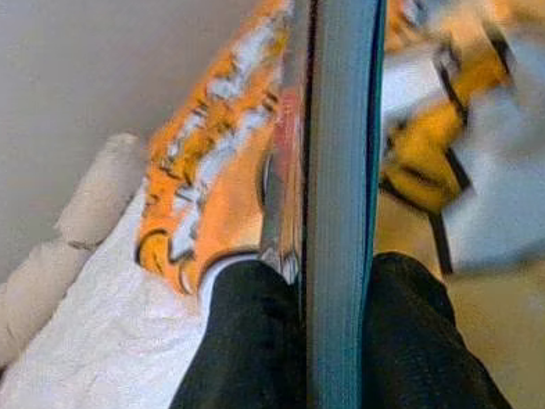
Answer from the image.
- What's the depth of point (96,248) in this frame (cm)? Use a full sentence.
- The estimated depth of point (96,248) from the camera is 121.6 cm.
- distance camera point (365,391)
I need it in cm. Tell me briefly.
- Judging by eye, point (365,391) is 6.8 cm from the camera.
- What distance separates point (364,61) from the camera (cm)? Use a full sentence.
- The estimated depth of point (364,61) from the camera is 7.2 cm.
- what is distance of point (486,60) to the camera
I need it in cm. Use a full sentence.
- In this image, the depth of point (486,60) is roughly 28.7 cm.
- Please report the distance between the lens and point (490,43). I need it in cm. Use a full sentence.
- From the viewpoint of this photo, point (490,43) is 28.5 cm away.
